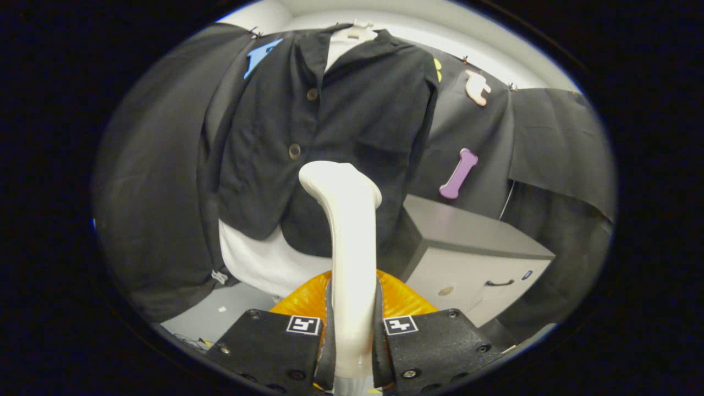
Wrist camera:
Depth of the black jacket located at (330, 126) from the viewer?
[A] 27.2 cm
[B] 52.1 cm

A

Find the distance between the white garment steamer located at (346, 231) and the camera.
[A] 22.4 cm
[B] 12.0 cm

B

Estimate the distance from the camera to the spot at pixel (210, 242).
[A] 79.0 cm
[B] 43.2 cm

A

